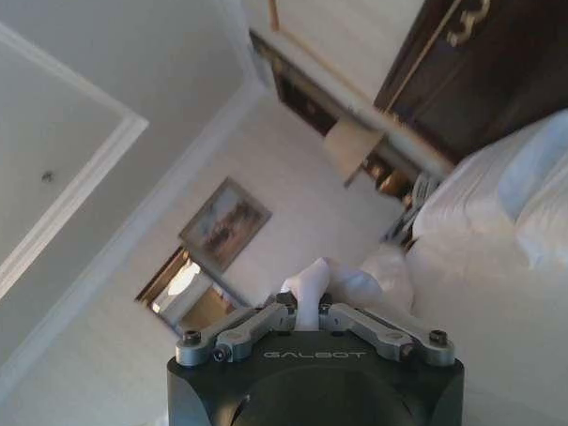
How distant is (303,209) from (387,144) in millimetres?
1288

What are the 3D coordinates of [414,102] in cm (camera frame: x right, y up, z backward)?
(58.3, 49.3, -164.5)

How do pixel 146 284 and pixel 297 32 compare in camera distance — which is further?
pixel 146 284

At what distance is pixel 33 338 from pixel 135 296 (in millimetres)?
1093

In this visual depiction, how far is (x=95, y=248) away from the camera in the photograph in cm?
347.6

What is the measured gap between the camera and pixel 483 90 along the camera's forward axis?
48.81 inches

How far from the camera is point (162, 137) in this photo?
3.090m

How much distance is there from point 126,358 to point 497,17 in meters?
3.916

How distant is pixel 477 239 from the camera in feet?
3.789

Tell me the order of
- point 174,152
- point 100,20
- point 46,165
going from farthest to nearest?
point 174,152 > point 46,165 > point 100,20

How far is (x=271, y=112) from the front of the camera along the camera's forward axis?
3646mm

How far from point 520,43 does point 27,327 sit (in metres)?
4.212

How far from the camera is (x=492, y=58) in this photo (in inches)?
42.72

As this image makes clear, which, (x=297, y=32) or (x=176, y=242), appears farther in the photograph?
(x=176, y=242)

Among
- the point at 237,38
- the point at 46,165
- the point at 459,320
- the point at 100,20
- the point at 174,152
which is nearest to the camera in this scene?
the point at 459,320

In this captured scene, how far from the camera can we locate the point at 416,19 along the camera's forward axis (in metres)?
1.167

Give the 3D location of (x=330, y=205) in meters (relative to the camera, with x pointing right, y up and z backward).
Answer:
(0.444, 0.078, -3.570)

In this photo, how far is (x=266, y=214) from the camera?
3598 mm

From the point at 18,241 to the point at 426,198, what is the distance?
2.790 metres

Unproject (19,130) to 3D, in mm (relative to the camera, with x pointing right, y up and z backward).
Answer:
(-1447, 450, -2003)

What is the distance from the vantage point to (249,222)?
3.606 metres

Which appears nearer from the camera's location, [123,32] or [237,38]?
[123,32]

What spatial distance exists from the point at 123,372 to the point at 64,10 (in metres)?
3.231
